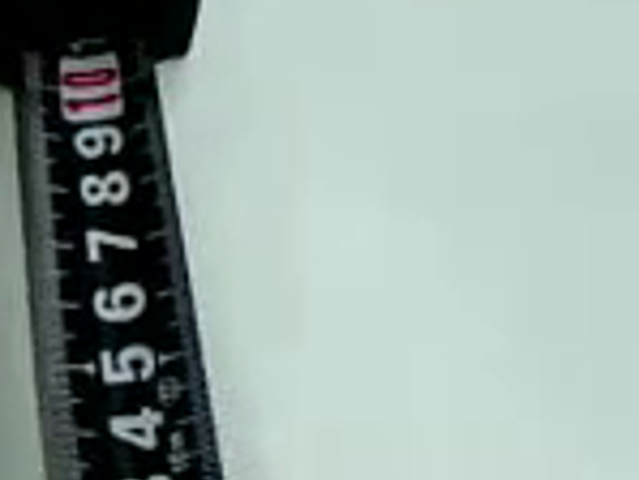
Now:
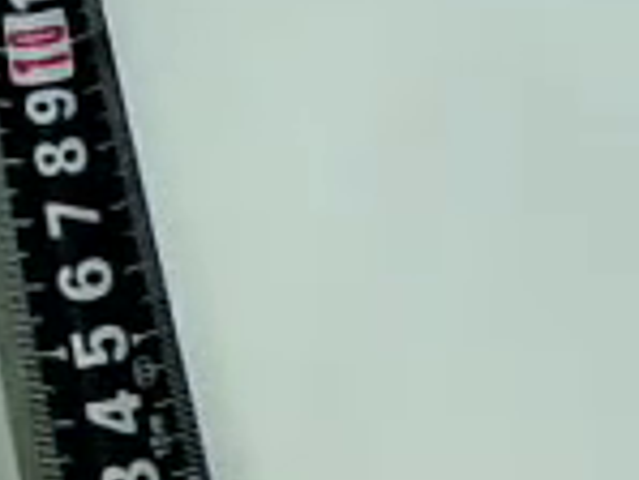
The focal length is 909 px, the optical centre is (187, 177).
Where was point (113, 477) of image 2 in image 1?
moved
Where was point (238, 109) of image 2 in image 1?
out of view
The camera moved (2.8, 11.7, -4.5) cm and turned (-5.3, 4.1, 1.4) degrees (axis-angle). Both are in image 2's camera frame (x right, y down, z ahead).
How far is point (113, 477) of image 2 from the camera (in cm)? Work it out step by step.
In image 1: it moved, so can't triangulate
Estimated depth ≈ 12.0 cm
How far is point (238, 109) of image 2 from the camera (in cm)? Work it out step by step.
In image 1: out of view, so can't triangulate
Estimated depth ≈ 15.6 cm
